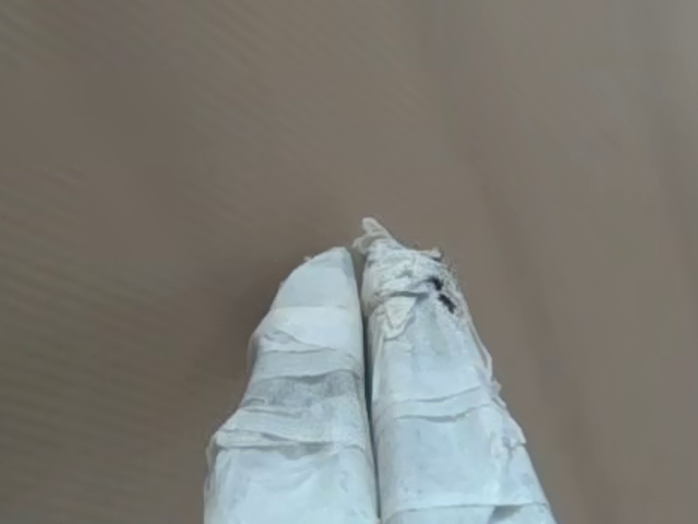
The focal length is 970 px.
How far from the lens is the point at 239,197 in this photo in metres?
0.150

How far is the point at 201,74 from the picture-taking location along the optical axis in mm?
142

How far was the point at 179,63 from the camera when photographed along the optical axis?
139mm

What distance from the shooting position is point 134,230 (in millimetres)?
138

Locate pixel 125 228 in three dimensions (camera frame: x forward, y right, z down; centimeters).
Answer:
(13.8, -3.2, -0.5)

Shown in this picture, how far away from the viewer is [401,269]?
0.141 metres

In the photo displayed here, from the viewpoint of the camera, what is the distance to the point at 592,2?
196mm

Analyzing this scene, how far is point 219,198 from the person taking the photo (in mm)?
147

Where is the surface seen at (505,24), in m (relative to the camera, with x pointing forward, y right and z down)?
(0.182, 0.028, -0.043)

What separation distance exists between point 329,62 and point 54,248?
0.055 metres

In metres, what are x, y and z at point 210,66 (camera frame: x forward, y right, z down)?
(0.142, -0.020, -0.028)

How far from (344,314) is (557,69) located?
0.276ft

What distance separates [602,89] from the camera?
20.4cm

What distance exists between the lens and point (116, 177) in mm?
135
